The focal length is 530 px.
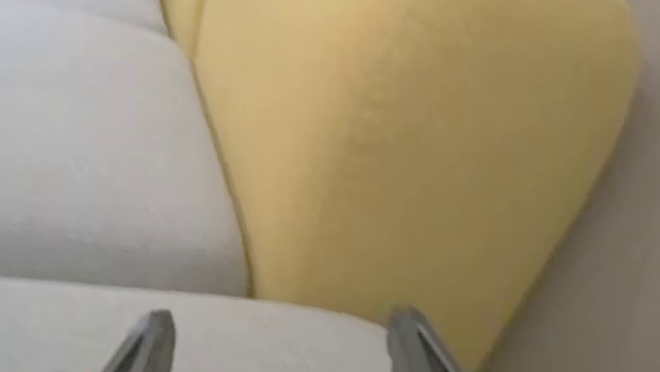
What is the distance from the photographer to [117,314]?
1.125 ft

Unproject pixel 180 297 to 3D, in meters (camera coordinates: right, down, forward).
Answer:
(-0.118, 0.087, 0.402)

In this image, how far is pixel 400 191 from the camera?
50.6 cm

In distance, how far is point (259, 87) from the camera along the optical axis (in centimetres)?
72.6

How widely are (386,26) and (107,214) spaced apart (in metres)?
0.308

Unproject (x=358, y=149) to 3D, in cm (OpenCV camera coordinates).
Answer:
(2.5, -3.0, 49.1)

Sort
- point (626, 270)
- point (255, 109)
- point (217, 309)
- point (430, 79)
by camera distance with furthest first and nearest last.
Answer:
point (255, 109)
point (626, 270)
point (430, 79)
point (217, 309)

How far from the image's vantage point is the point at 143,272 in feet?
1.626

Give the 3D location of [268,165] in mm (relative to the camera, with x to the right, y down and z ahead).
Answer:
(-71, -23, 619)

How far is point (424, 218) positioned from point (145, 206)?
0.929 ft

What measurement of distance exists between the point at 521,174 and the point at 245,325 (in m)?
0.303

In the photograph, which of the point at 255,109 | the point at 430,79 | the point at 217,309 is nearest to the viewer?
the point at 217,309

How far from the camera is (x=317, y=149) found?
0.516 m

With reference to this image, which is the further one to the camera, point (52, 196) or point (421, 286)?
point (421, 286)

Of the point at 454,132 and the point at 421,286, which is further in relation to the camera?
the point at 421,286

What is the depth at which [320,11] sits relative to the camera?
0.575 metres

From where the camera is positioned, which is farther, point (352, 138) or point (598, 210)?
point (598, 210)

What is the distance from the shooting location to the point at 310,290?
54.2 centimetres

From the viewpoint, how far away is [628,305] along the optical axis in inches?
21.40

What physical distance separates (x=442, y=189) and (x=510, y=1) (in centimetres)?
16.1

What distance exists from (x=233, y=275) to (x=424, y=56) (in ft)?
0.933

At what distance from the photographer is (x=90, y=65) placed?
2.892ft

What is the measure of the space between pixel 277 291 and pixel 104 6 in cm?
133.7
